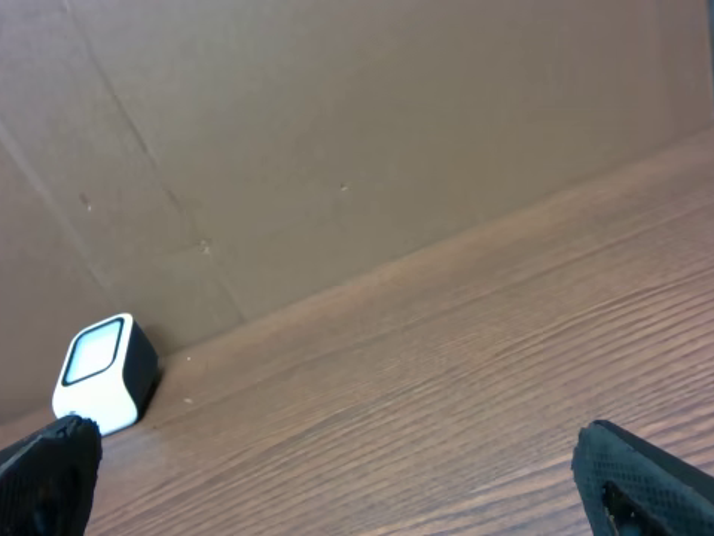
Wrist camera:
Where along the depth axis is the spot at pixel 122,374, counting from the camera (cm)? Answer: Approx. 52.5 cm.
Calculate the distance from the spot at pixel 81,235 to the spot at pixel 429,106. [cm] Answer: Approx. 46.2 cm.
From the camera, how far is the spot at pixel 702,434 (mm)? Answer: Approx. 276 mm.
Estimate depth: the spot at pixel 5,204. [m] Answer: Approx. 0.575 m.
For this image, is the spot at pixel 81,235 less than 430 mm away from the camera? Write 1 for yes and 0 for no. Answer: 0
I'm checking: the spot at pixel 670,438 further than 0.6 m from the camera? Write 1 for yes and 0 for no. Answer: 0
